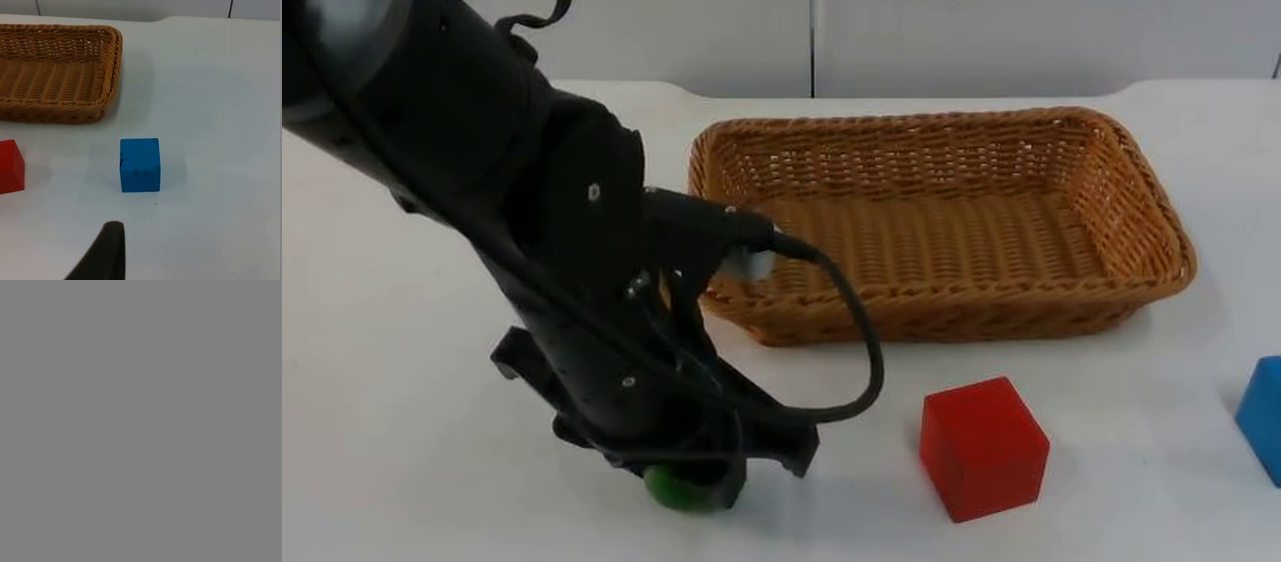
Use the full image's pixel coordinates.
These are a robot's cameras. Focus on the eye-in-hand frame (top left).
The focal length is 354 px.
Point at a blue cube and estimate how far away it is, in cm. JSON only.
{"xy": [139, 165], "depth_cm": 42.2}
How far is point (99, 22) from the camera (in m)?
0.724
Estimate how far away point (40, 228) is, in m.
0.429
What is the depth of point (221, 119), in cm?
54.0
